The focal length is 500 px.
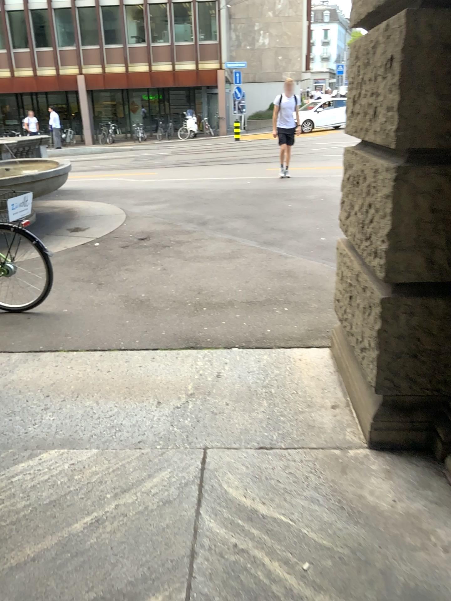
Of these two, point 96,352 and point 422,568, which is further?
point 96,352

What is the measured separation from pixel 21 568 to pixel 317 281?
3.31 metres

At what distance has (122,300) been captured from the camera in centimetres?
415

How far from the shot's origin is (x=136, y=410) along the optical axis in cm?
260

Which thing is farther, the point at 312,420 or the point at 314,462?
the point at 312,420

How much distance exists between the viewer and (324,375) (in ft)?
9.47

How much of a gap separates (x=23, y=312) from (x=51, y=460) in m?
2.01

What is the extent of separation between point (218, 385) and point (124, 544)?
3.86ft

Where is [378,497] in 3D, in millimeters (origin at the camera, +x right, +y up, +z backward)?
(597, -792, -1951)

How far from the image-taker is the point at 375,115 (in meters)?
1.93

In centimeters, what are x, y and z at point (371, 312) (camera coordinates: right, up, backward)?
(61, -8, -210)

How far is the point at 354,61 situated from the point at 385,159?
643 millimetres

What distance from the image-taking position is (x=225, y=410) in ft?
8.44

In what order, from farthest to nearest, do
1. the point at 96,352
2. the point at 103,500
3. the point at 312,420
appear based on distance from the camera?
the point at 96,352 > the point at 312,420 > the point at 103,500

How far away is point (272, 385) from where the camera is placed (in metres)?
2.81

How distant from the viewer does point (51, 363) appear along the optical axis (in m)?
3.17

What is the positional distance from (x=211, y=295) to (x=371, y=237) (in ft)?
7.54

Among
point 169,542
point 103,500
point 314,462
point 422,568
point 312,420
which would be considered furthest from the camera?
point 312,420

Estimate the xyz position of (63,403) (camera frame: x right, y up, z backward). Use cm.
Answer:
(-86, -59, -269)

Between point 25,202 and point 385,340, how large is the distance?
2897 mm

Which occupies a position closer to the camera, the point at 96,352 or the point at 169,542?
the point at 169,542

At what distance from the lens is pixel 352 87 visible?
2338 mm

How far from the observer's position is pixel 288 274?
4.64 metres
